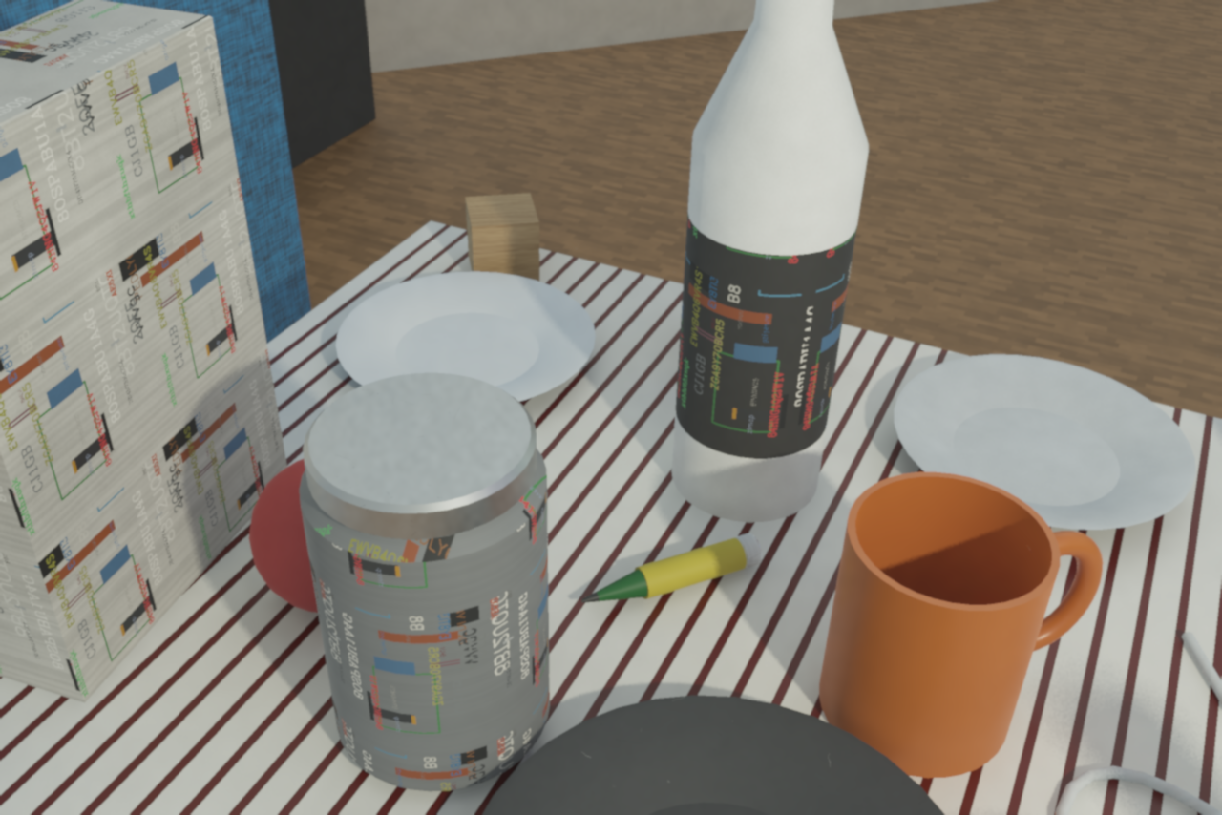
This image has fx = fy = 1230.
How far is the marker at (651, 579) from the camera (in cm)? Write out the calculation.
True size ≈ 8.9 cm
Opposite edges: (581, 601), (760, 547)
Size in pixels = sqrt((760 - 581)^2 + (601 - 547)^2) = 187 px
Depth = focal length * true size / size in pixels = 1230 * 8.9 / 187 = 58.5 cm
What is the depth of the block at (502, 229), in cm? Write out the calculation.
True size ≈ 5.2 cm
Opposite edges: (501, 195), (505, 273)
Size in pixels = sqrt((505 - 501)^2 + (273 - 195)^2) = 78 px
Depth = focal length * true size / size in pixels = 1230 * 5.2 / 78 = 82.0 cm
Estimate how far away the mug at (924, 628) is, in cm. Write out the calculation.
True size ≈ 11.4 cm
Opposite edges: (857, 737), (1009, 493)
Size in pixels = sqrt((1009 - 857)^2 + (737 - 493)^2) = 287 px
Depth = focal length * true size / size in pixels = 1230 * 11.4 / 287 = 48.9 cm
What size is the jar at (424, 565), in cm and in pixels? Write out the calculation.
True size ≈ 15.9 cm
Opposite edges: (420, 373), (429, 790)
Size in pixels = sqrt((429 - 420)^2 + (790 - 373)^2) = 417 px
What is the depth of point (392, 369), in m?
0.70
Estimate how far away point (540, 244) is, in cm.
240.9
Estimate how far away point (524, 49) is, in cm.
326.4
